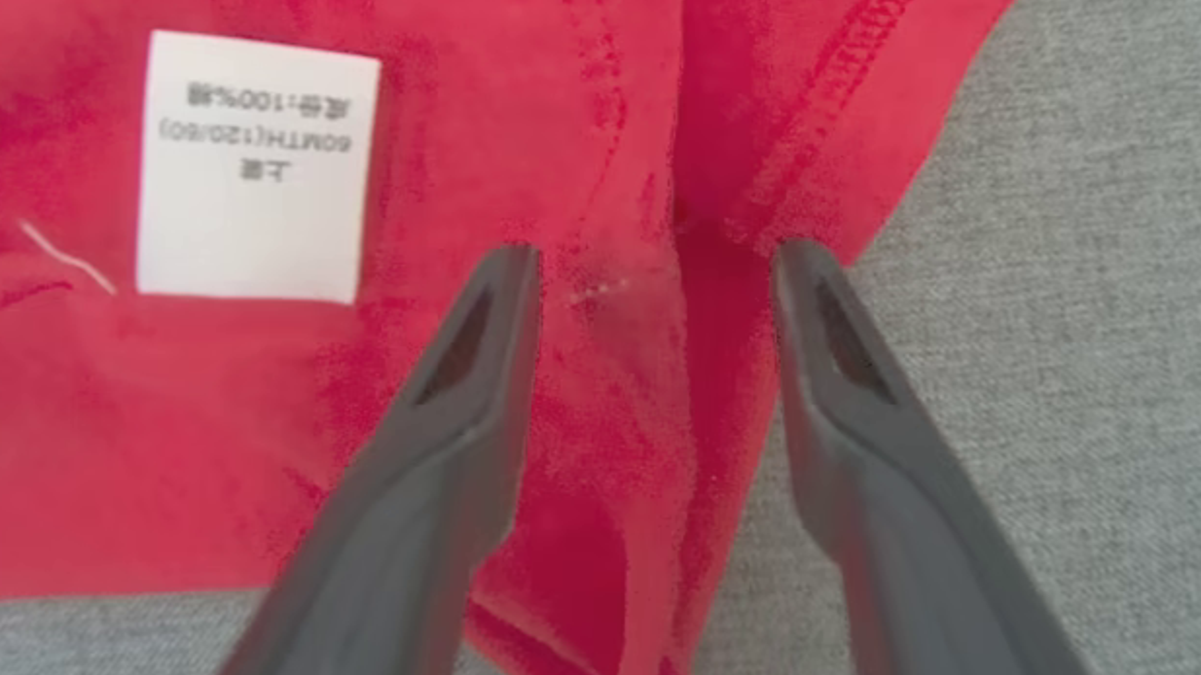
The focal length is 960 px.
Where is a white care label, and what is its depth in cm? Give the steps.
Position in the image: (259, 109)
Opposite edges: (243, 297), (265, 43)
Size in the image = √((265 − 243)² + (297 − 43)²) = 255 px
Physical size ≈ 3.4 cm
Distance from the camera = focal length × physical size ÷ size in the image = 960 × 3.4 ÷ 255 = 12.8 cm
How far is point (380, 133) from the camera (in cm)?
13.4
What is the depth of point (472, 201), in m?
0.133
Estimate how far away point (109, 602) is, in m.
0.139
